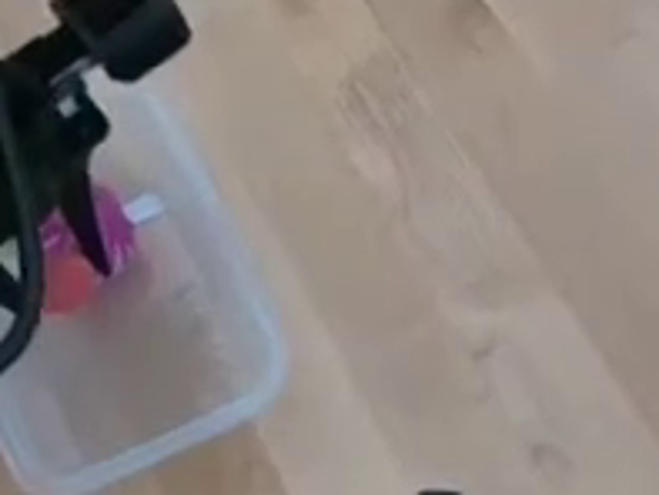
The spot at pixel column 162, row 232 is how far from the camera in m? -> 0.507 metres
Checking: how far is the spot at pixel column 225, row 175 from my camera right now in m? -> 0.519 metres
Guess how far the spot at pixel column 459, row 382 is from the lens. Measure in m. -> 0.467 metres
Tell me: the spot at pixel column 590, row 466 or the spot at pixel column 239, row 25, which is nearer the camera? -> the spot at pixel column 590, row 466
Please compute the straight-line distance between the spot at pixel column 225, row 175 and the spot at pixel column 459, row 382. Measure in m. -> 0.148 metres
